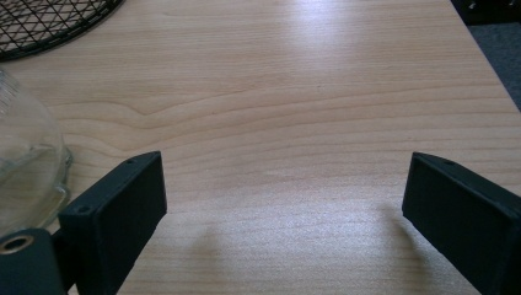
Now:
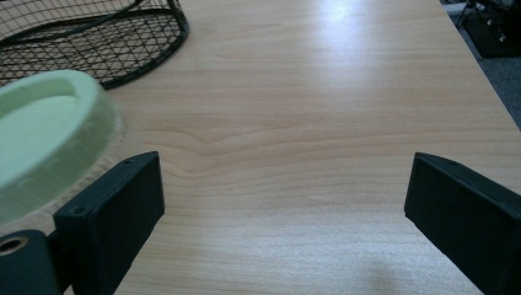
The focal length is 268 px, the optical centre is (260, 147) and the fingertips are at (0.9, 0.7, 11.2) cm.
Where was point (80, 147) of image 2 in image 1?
out of view
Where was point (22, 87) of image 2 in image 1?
out of view
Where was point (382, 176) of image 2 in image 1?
[351, 143]
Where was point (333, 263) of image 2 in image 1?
[293, 251]
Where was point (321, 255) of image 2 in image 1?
[278, 241]
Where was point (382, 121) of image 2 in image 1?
[351, 80]
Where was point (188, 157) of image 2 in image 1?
[123, 133]
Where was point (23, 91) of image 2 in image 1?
out of view
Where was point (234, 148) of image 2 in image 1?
[178, 118]
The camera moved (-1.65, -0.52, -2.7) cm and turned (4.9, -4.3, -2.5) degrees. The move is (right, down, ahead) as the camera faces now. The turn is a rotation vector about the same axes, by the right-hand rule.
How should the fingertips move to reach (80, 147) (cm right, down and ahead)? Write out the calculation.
In image 1: out of view, so can't triangulate
Depth ≈ 10.4 cm
Right of the camera = (x - centre x) · depth / focal length = (80 - 260) · 10.4 / 268 = -7.0 cm
Down from the camera = (y - centre y) · depth / focal length = (147 - 147) · 10.4 / 268 = 0.0 cm
From the fingertips = (right, down, depth) - fingertips = (-7.0, 0.0, 10.4) - (0.9, 0.7, 11.2) = (-7.9, -0.7, -0.8) cm
Would closing now pinch that exact spot? no
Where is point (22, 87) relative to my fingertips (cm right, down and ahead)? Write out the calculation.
In image 1: out of view, so can't triangulate
Depth ≈ 13.5 cm
Right of the camera = (x - centre x) · depth / focal length = (22 - 260) · 13.5 / 268 = -12.0 cm
Down from the camera = (y - centre y) · depth / focal length = (87 - 147) · 13.5 / 268 = -3.0 cm
From the fingertips = (right, down, depth) - fingertips = (-12.0, -3.0, 13.5) - (0.9, 0.7, 11.2) = (-12.9, -3.7, 2.3) cm
Would closing now pinch that exact spot? no
